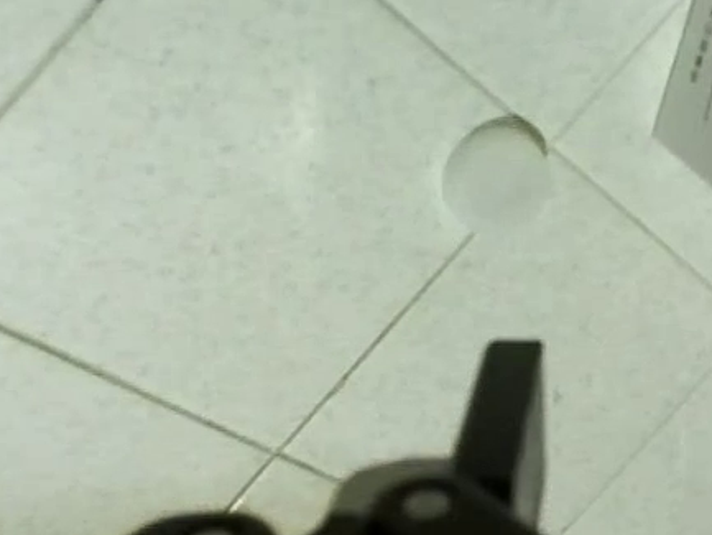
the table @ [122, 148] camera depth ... 11.0 in
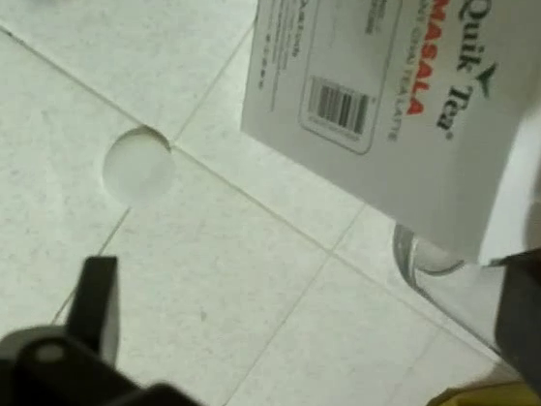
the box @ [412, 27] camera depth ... 8.4 in
